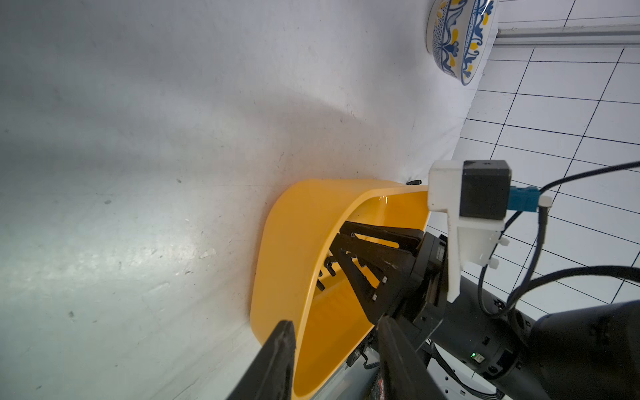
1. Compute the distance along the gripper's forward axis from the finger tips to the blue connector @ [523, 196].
0.062 m
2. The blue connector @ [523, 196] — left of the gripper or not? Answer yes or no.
No
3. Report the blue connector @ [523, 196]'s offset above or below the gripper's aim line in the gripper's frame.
Up 0.027 m
